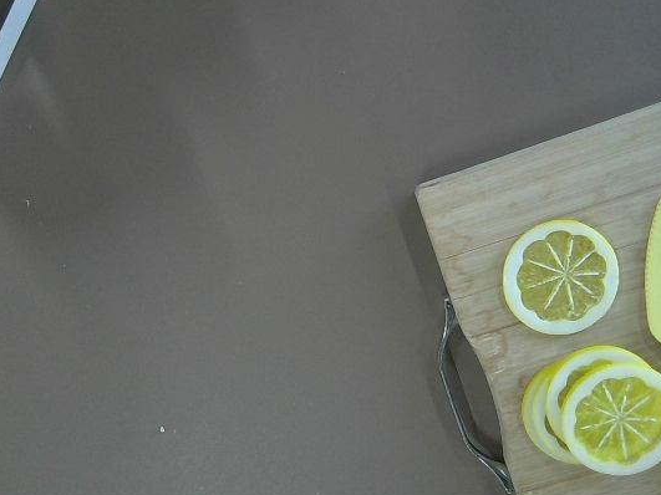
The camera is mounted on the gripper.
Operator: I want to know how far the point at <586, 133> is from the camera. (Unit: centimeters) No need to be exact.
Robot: About 29 centimeters
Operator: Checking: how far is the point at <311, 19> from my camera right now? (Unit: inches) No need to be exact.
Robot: About 12 inches
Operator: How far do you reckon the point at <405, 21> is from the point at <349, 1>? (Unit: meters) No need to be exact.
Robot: About 0.03 meters
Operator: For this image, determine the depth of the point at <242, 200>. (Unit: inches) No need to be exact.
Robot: About 13 inches
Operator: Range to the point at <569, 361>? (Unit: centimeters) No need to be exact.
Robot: About 29 centimeters
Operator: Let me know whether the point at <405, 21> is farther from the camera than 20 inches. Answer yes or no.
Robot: No
